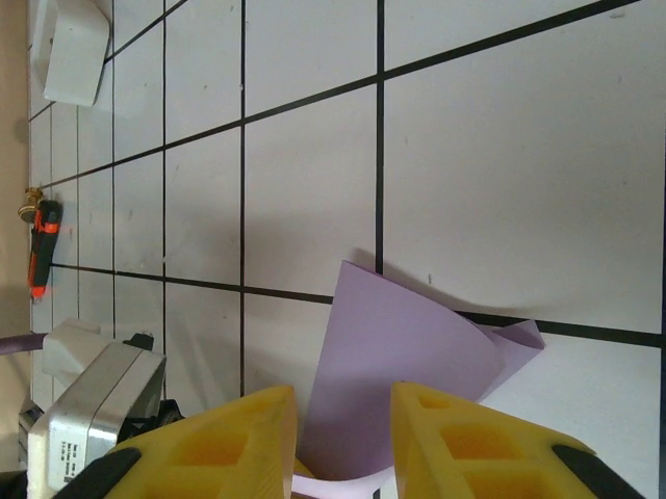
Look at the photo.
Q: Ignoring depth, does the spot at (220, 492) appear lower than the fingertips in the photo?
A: yes
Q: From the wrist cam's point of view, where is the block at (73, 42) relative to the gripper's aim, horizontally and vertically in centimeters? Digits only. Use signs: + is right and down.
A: -23.3, -8.0
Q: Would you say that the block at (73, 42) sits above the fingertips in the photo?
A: yes
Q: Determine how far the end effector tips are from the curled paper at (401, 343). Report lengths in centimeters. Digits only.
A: 8.2
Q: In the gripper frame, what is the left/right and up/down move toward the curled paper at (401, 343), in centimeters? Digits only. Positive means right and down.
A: 2.6, 3.7
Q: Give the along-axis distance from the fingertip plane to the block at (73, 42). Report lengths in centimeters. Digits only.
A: 33.7
